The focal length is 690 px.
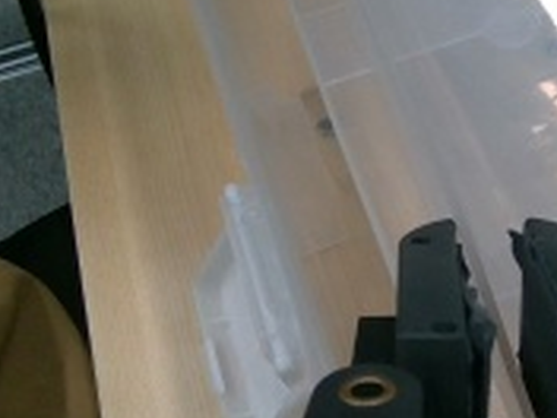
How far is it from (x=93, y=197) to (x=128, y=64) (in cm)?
8.8

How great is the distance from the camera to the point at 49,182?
4.101 feet

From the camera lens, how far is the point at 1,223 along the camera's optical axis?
1.222 meters

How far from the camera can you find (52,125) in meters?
1.322

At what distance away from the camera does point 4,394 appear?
32.9cm

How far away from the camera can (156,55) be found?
404 mm

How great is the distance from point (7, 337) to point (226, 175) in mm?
119

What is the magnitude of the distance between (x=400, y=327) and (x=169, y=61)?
13.42 inches

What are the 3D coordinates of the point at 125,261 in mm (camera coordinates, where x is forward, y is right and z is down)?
(332, -66, 24)

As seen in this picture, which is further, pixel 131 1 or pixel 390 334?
pixel 131 1

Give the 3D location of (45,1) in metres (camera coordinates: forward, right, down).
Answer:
(0.453, -0.134, -0.124)

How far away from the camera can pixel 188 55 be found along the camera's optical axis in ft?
1.307

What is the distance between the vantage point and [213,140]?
1.180 ft

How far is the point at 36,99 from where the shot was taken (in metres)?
1.367

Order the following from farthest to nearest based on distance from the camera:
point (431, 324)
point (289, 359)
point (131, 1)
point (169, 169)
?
point (131, 1) > point (169, 169) > point (289, 359) > point (431, 324)

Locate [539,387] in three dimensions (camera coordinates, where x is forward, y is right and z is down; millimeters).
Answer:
(81, 32, 22)

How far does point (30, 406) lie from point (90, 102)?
0.157m

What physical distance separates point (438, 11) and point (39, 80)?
1.262m

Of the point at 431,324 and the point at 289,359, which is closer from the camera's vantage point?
the point at 431,324

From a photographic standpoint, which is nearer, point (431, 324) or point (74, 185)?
point (431, 324)

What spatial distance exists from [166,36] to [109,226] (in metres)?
0.125

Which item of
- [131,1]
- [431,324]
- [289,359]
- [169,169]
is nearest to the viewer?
[431,324]

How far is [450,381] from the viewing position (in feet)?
0.249
